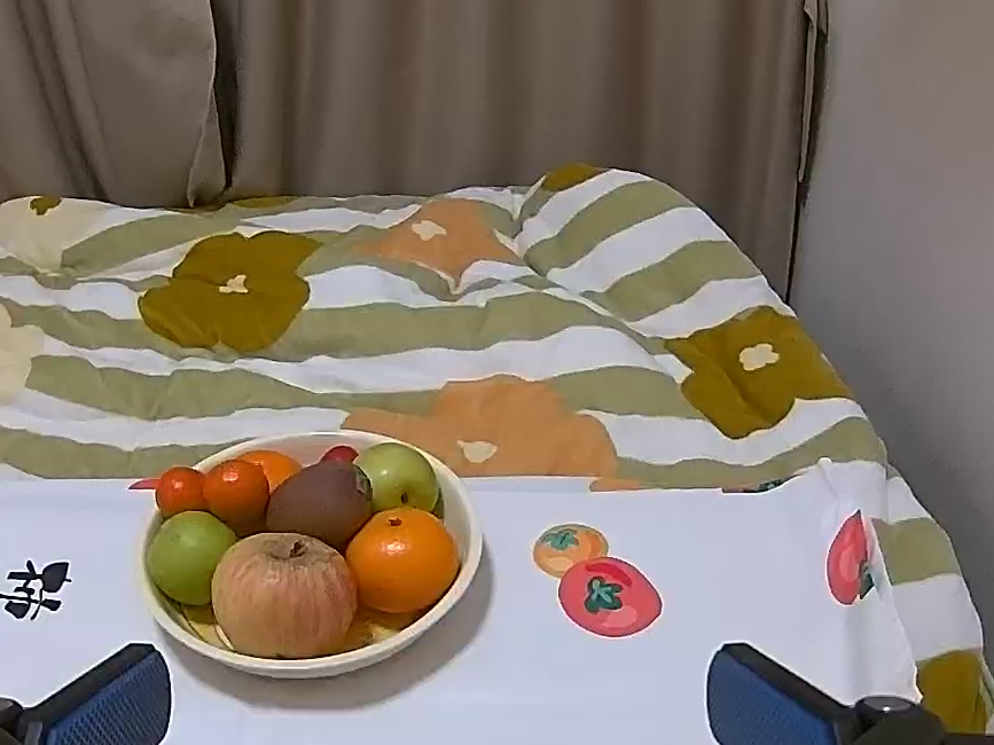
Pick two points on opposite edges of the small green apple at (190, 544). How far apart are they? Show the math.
Physical size ~ 5.1 cm
Endpoints: (168, 596), (205, 511)
Size in the image = sqrt((205 - 168)**2 + (596 - 511)**2) = 93 px
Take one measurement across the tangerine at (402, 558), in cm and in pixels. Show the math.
Physical size ~ 5.5 cm
Endpoints: (386, 512), (421, 610)
Size in the image = sqrt((421 - 386)**2 + (610 - 512)**2) = 104 px
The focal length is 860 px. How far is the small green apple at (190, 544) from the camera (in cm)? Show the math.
Depth = focal length * physical size / size in the image = 860 * 5.1 / 93 = 47.2 cm
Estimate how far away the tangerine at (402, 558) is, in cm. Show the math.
Depth = focal length * physical size / size in the image = 860 * 5.5 / 104 = 45.5 cm
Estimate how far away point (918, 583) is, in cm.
66.1
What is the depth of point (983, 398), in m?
0.924
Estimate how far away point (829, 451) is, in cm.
79.3
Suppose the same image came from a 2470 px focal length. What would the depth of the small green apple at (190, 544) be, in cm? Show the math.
Depth = focal length * physical size / size in the image = 2470 * 5.1 / 93 = 135.5 cm
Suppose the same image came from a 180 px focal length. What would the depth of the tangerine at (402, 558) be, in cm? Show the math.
Depth = focal length * physical size / size in the image = 180 * 5.5 / 104 = 9.5 cm
